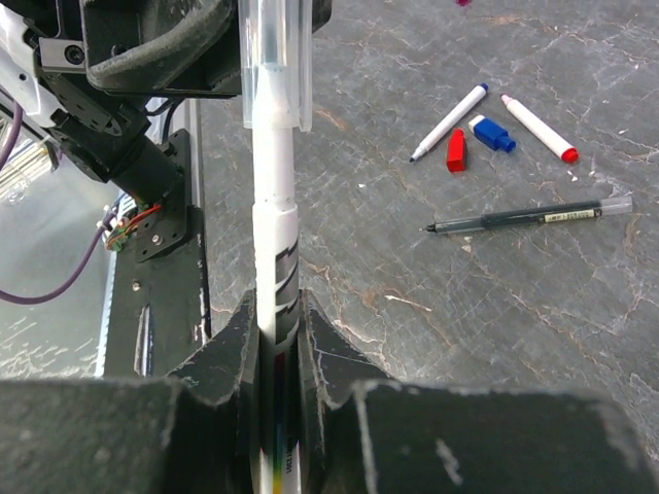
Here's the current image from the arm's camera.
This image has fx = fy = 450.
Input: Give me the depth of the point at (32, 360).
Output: about 45.1 centimeters
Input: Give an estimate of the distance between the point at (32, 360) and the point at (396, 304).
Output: about 40.4 centimeters
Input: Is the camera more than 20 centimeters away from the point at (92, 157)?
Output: yes
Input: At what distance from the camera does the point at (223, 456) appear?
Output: about 5.7 centimeters
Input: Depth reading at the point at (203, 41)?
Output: about 10.0 centimeters
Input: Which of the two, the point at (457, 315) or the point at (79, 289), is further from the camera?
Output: the point at (79, 289)
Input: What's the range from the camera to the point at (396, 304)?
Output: about 30.4 centimeters
